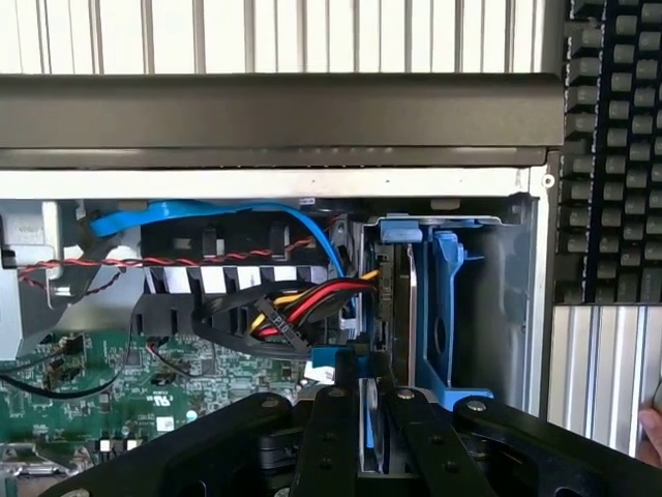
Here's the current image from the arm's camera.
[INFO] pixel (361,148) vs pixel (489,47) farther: pixel (489,47)
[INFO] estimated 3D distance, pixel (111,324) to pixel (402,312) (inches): 10.0
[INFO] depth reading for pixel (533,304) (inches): 6.5
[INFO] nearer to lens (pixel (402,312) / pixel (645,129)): pixel (402,312)
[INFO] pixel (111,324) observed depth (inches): 12.7
